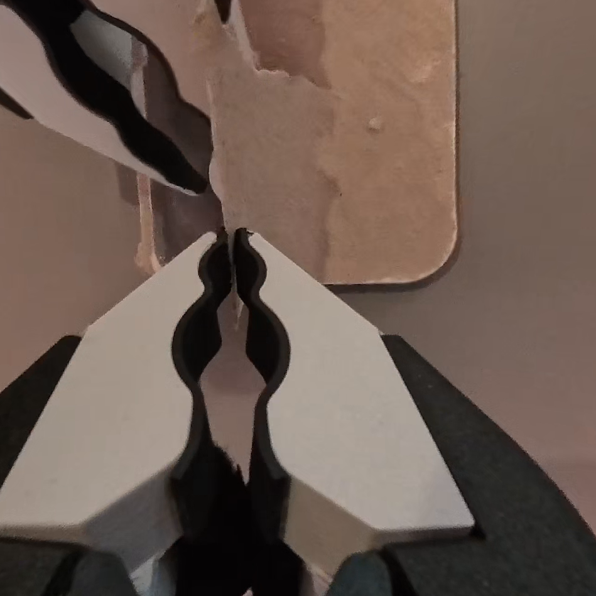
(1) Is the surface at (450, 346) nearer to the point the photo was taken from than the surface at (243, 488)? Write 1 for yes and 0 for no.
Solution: 1
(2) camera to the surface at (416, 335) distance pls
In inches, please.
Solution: Close to 7.6 inches.
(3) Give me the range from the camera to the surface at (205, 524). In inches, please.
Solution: 8.7 inches or so.
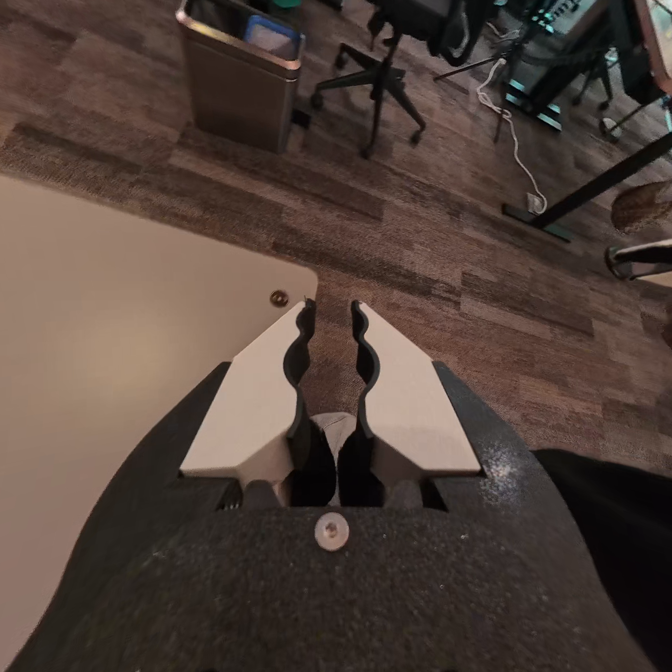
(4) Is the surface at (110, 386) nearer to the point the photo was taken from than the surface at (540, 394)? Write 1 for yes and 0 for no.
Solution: 1
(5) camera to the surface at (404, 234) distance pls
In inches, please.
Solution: Close to 59.3 inches.
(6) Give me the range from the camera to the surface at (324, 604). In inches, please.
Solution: 1.6 inches or so.
